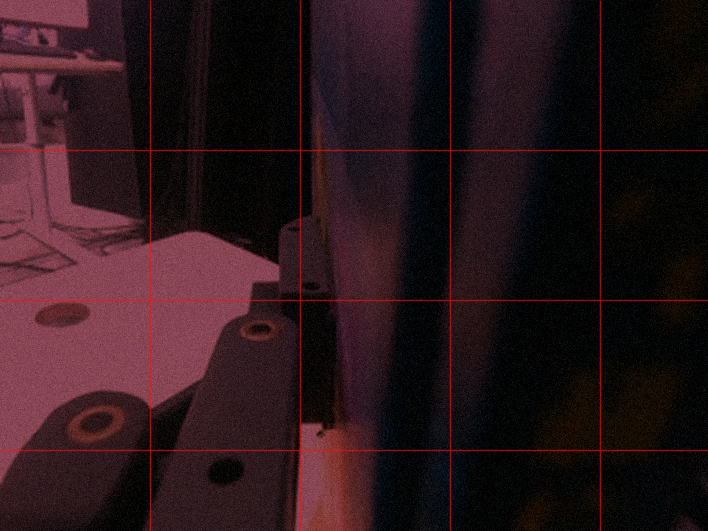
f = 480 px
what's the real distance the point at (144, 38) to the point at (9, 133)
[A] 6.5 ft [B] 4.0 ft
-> B
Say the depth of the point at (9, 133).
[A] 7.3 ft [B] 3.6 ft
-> A
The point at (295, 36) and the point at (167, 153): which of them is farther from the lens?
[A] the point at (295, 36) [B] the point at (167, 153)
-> B
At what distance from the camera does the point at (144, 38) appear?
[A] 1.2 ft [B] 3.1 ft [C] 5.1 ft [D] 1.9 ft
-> C
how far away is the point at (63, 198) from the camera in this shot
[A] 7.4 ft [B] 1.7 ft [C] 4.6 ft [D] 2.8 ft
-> A
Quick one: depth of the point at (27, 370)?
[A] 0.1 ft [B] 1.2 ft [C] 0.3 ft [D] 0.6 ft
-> B
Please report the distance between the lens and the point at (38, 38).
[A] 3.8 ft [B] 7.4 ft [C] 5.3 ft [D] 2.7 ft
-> C
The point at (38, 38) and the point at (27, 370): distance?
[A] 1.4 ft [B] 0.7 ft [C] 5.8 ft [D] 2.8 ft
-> C
